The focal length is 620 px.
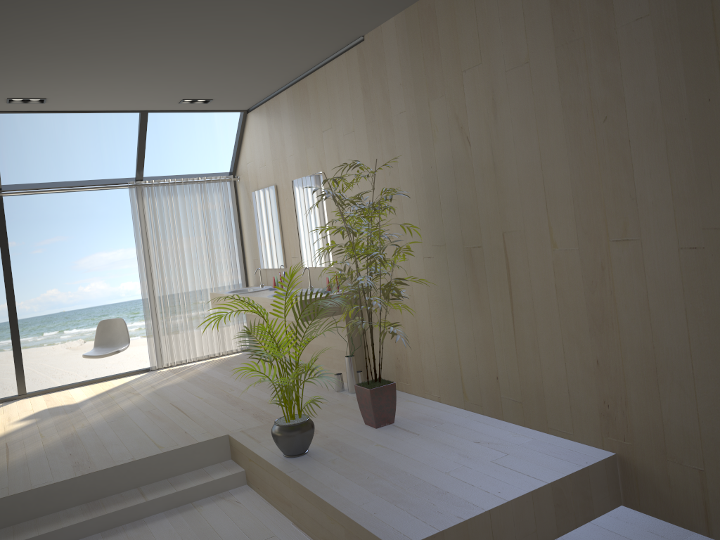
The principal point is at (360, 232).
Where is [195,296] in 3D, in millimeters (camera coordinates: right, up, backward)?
(-1862, -723, -7059)

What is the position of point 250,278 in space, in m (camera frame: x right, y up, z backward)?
(-1.30, -0.55, -7.42)

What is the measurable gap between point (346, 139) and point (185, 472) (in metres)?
2.77

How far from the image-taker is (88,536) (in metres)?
3.53

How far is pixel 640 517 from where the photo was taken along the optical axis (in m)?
3.02

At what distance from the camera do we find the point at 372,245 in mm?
3992

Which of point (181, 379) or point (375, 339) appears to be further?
point (181, 379)

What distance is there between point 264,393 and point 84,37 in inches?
121

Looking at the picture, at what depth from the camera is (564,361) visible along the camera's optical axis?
3.40m

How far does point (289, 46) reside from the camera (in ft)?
15.7

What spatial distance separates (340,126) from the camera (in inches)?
205

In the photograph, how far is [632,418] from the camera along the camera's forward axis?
3.06 m

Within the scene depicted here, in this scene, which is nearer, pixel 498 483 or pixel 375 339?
pixel 498 483

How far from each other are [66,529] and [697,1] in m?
4.11

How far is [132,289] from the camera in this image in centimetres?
1641

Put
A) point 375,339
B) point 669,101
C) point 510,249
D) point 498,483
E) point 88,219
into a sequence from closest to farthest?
point 669,101
point 498,483
point 510,249
point 375,339
point 88,219

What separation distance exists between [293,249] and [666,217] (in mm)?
4047

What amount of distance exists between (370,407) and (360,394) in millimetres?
126

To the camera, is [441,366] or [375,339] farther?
[375,339]

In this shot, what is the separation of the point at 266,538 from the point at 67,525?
117 cm

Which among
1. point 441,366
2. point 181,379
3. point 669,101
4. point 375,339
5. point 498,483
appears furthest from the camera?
point 181,379

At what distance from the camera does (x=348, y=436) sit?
3.91m

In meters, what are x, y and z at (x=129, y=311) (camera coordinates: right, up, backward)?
(-6.07, -2.08, -16.35)
